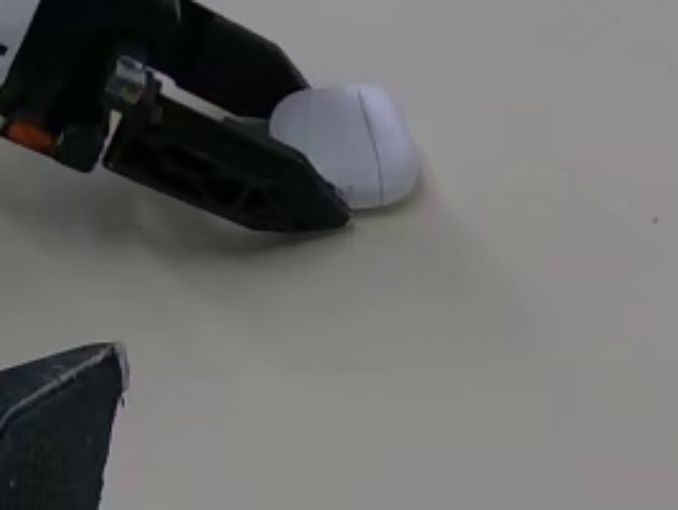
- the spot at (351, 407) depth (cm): 26
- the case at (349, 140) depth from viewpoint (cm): 31
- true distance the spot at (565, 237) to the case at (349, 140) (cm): 7
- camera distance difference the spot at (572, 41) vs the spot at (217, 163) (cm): 11
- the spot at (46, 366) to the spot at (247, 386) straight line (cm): 17
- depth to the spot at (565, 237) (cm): 31
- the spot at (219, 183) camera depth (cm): 29
